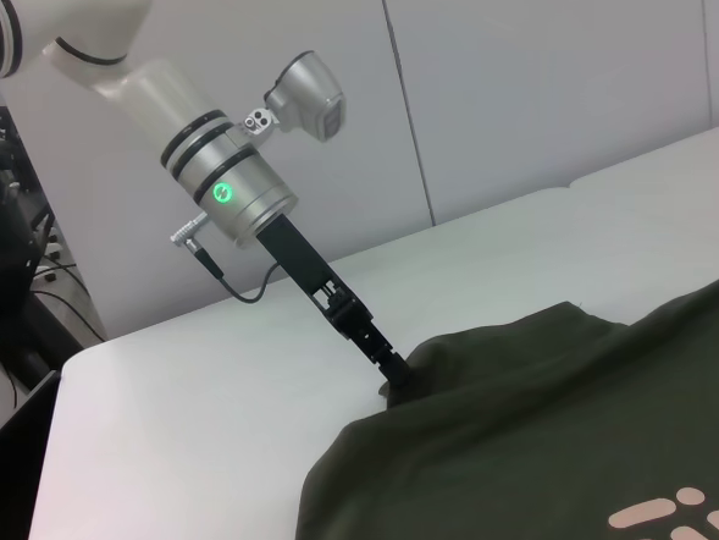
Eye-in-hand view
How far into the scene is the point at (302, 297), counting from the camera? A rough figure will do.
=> Maybe 79 cm.
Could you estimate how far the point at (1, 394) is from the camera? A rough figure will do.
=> 182 cm or so.
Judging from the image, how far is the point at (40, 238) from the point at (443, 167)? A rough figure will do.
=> Approximately 108 cm.
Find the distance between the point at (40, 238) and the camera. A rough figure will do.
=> Its depth is about 162 cm.
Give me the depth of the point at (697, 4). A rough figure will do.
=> I'd say 90 cm.
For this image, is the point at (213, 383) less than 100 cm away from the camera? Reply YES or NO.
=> YES
